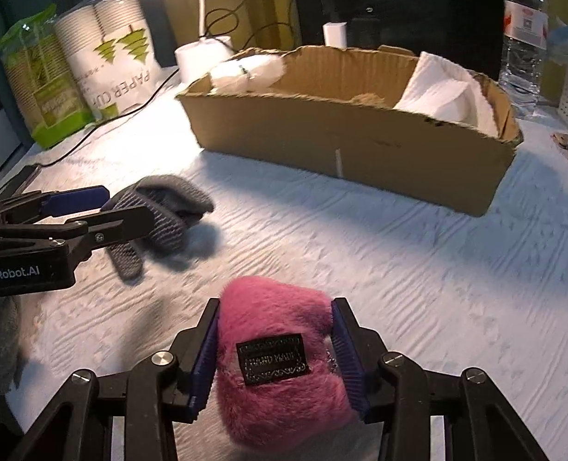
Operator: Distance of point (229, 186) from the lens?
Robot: 22.3 centimetres
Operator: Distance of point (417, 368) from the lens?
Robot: 6.9 centimetres
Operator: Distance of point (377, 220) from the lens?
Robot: 18.0 centimetres
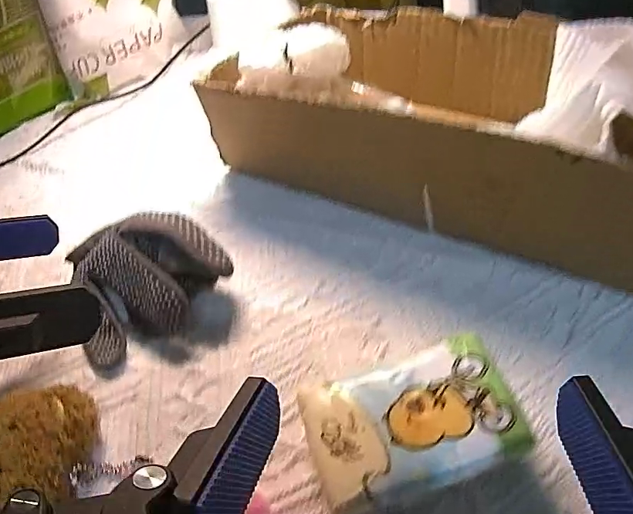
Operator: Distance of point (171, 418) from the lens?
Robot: 17.9 centimetres
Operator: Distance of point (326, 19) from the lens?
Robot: 31.4 centimetres
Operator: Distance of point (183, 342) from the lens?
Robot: 20.6 centimetres
